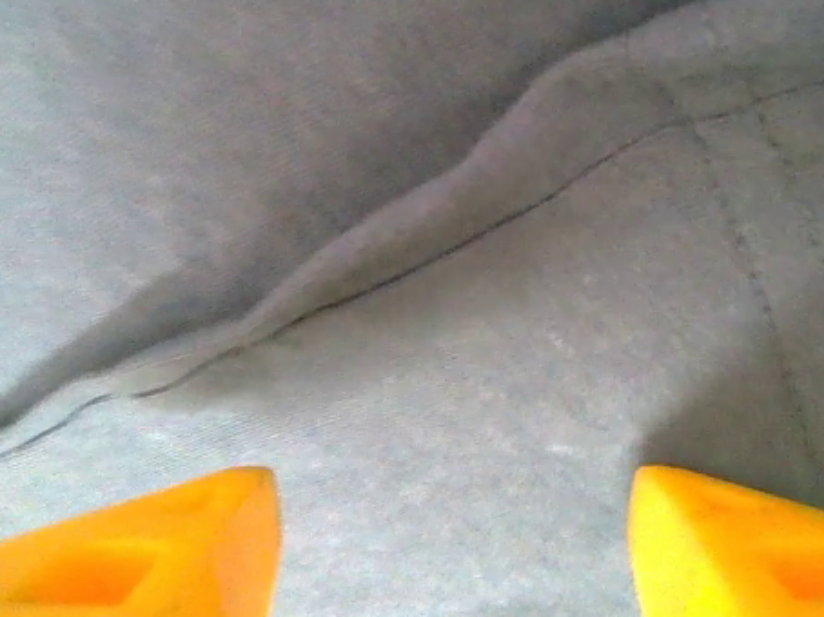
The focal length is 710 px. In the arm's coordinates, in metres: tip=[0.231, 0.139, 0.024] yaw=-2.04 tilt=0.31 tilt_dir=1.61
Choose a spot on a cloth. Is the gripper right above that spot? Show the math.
Cloth: pixel (619, 166)
Going straight down, the gripper lands at: (473, 439)
Offset right in the picture ≈ 0.014 m
Offset up in the picture ≈ 0.046 m
Picture right, in the arm's axes = (cos(yaw), sin(yaw)) = (cos(-2.04), sin(-2.04)) = (-0.452, -0.892)
Picture up, in the arm's axes = (-sin(yaw), cos(yaw)) = (0.892, -0.452)
Move = offset right · picture right + offset up · picture up = 0.014 · (-0.452, -0.892) + 0.046 · (0.892, -0.452) = (0.035, -0.033) m
Target = tip + move = (0.231, 0.139) + (0.035, -0.033) = (0.266, 0.106) m
Distance to move = √(0.035² + (-0.033)²) = 0.048 m
Lined up (within 0.02 m)? 0.048 ≥ 0.02, so no
